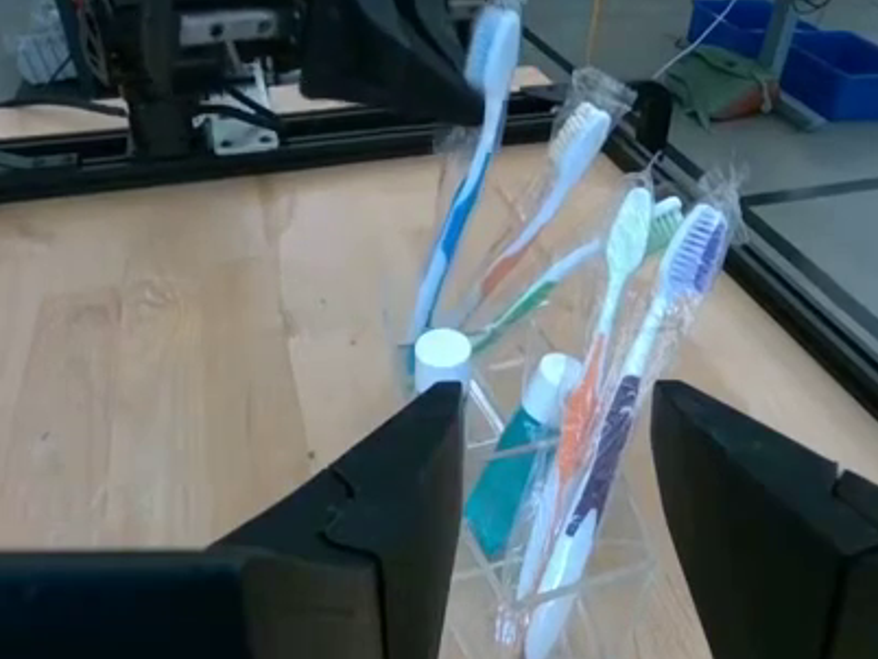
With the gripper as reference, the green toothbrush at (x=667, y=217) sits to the right.
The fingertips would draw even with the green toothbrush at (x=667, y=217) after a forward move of 16.2 cm.
